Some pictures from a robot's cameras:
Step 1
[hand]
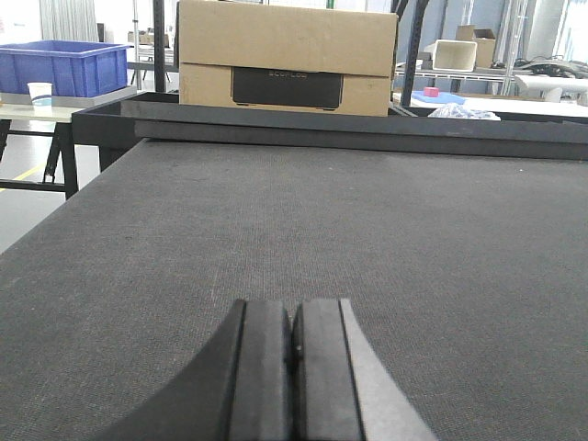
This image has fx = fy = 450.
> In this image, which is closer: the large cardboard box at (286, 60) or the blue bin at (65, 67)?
The large cardboard box
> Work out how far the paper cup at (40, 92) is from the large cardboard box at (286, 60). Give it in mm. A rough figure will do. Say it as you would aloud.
Eight hundred forty-three millimetres
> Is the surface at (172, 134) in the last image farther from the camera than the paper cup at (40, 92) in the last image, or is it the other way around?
The paper cup at (40, 92) in the last image
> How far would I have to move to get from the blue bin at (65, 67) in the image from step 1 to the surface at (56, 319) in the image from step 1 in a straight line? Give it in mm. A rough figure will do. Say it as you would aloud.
One thousand two hundred eighty-two millimetres
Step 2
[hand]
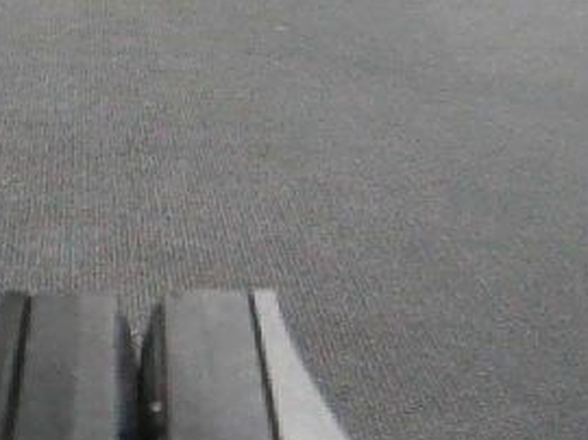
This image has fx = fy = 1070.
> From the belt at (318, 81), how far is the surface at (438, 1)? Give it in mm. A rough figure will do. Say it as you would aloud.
Two hundred thirty millimetres
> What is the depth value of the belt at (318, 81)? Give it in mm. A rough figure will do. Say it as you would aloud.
Six hundred forty-six millimetres
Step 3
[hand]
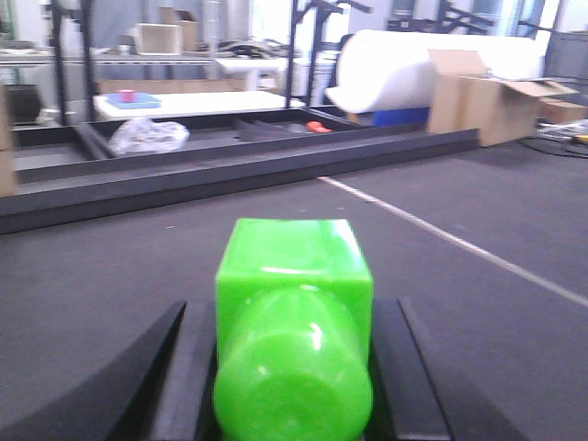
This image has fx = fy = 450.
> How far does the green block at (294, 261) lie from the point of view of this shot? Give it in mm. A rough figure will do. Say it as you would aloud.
One hundred eight millimetres
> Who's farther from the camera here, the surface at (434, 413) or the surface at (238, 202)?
The surface at (238, 202)
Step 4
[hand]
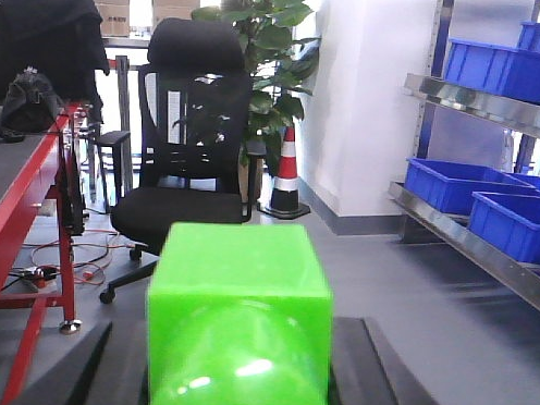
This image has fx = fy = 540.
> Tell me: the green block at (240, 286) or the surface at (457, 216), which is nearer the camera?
The green block at (240, 286)
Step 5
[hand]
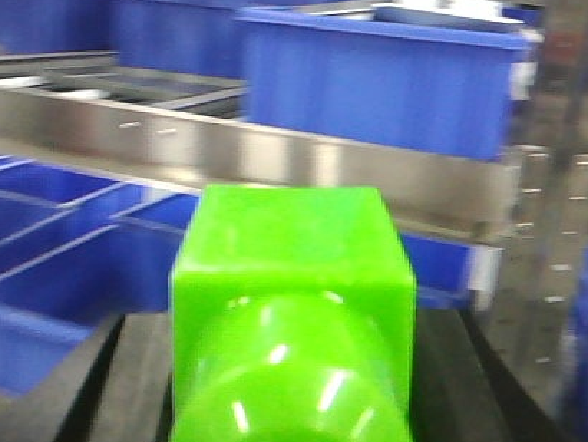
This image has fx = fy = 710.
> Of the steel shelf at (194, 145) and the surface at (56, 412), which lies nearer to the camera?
The surface at (56, 412)
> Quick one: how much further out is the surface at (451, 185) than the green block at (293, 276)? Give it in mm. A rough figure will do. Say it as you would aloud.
Seven hundred sixty-five millimetres
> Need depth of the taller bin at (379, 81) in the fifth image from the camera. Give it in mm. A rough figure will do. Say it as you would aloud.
Eight hundred seventy-nine millimetres
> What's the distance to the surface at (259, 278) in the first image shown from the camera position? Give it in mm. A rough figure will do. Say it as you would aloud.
Four hundred forty-five millimetres
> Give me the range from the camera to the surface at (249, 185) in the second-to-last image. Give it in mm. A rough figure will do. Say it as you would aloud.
Two thousand seventy millimetres
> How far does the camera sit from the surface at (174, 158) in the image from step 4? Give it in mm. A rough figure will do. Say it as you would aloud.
Two thousand one hundred eighty-nine millimetres
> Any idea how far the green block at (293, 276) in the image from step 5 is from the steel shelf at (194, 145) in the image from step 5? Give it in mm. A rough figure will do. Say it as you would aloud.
Eight hundred seventy millimetres
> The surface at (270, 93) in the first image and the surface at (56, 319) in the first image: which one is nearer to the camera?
The surface at (56, 319) in the first image
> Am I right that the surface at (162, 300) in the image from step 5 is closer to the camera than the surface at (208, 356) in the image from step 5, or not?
No
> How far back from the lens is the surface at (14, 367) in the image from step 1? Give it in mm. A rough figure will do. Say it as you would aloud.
Three hundred fourteen millimetres
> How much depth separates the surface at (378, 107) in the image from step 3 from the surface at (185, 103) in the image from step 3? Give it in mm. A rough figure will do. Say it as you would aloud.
Three hundred thirty-eight millimetres
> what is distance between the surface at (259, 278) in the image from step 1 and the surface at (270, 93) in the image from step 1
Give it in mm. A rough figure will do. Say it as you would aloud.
Five hundred ninety-nine millimetres
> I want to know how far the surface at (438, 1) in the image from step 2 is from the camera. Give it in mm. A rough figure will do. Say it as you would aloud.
Eight hundred thirty-eight millimetres
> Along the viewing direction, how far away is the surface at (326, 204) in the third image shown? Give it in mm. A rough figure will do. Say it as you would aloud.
One thousand one hundred one millimetres
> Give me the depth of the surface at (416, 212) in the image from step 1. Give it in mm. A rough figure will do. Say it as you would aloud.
Six hundred forty-five millimetres
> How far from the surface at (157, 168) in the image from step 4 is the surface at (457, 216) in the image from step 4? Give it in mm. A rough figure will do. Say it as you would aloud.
One thousand two hundred thirty-four millimetres
